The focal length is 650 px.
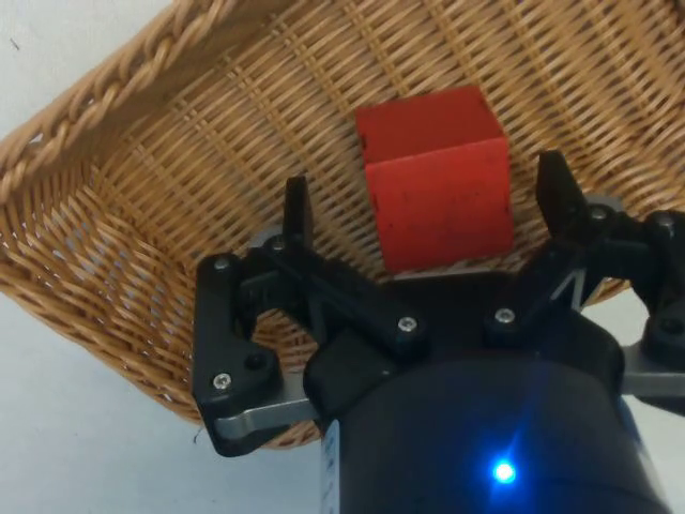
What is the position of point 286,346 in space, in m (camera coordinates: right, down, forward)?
(-0.030, 0.040, 0.334)

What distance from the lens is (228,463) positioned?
0.432m

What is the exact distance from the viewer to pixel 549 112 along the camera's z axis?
0.276m

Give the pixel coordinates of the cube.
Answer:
[432,181]

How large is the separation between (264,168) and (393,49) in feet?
0.243

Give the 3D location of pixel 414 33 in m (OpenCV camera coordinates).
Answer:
(0.027, -0.092, 0.255)

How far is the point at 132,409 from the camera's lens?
39.9cm

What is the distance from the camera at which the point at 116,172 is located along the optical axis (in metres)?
0.285

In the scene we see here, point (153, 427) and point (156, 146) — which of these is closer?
point (156, 146)

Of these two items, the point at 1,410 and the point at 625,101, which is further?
the point at 1,410

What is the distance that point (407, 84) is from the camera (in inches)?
10.45

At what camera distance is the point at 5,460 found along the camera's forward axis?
0.428 m

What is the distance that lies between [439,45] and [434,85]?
1.5 centimetres

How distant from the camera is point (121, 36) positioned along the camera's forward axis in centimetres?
26.7

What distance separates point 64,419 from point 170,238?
0.171 metres

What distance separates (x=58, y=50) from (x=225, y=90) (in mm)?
71

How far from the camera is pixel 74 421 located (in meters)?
0.405

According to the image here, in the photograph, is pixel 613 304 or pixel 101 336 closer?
pixel 101 336
